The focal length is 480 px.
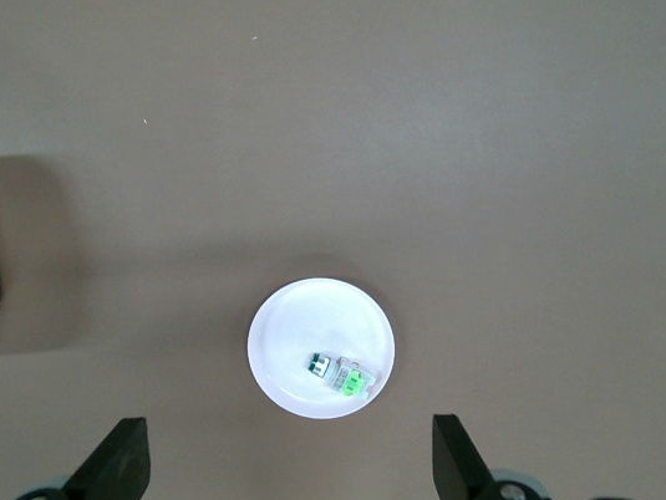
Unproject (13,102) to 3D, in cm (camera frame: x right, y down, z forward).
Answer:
(-40.1, -18.5, 59.0)

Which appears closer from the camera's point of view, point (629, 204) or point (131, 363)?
point (629, 204)

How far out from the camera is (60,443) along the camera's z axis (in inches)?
25.71

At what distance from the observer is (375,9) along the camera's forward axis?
0.562 metres

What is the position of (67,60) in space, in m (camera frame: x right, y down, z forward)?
(-0.326, -0.234, 0.580)

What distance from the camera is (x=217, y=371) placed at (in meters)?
0.632

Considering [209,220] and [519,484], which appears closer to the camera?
[519,484]

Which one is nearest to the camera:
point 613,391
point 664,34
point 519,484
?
point 519,484

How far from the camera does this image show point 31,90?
0.587 m

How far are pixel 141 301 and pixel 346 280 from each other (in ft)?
0.882

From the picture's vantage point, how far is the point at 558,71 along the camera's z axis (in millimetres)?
566

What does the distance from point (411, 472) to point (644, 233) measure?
0.423 meters

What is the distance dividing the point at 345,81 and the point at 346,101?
0.023 m

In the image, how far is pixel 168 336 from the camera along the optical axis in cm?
62.7

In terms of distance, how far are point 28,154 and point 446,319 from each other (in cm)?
57.0

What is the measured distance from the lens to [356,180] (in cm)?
59.1

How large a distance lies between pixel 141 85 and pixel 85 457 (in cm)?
50.6

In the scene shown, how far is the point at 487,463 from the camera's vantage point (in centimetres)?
63.8

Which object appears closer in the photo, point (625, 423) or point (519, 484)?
point (519, 484)

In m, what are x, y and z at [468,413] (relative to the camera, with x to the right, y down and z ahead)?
(0.176, 0.213, 0.629)

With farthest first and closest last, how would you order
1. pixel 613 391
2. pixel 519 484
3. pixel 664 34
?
pixel 613 391
pixel 664 34
pixel 519 484

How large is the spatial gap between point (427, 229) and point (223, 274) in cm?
26.3

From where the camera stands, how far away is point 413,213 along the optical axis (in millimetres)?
595
